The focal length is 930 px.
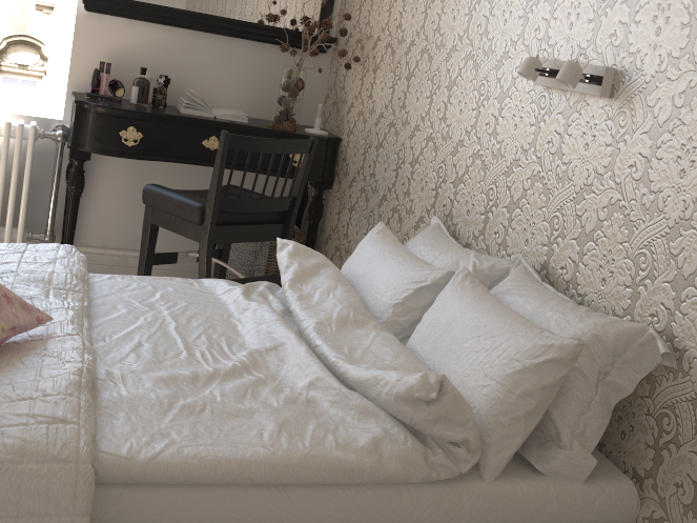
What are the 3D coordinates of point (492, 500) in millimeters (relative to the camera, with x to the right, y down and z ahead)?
(280, 461, 1818)

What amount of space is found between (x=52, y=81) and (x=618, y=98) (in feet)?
9.33

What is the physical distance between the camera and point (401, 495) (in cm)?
175

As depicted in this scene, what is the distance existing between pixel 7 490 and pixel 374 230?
154cm

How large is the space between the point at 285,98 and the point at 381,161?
66 centimetres

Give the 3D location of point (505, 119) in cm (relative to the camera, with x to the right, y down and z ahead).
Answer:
(45, -41, 262)

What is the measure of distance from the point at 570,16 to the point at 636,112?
1.39ft

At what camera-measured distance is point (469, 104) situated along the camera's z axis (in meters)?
2.85

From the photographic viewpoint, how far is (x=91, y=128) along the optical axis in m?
3.64

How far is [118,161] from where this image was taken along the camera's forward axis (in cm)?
409

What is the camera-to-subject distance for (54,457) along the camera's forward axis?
149cm

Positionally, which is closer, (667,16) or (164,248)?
(667,16)

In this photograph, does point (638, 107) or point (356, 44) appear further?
point (356, 44)

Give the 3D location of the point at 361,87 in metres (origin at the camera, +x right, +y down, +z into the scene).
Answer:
(0.05, -0.72, 3.82)

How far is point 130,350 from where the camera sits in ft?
6.72

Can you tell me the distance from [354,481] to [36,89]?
3.03 metres

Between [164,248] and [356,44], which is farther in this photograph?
[164,248]

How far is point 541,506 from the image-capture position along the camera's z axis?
6.09 ft

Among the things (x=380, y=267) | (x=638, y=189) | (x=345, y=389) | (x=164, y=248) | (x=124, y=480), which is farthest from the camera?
(x=164, y=248)

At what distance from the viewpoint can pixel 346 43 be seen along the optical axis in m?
4.06

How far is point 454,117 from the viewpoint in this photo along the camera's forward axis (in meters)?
2.94

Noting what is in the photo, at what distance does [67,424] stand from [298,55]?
2.82 metres

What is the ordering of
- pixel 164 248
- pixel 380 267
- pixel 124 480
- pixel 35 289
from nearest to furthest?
pixel 124 480, pixel 35 289, pixel 380 267, pixel 164 248
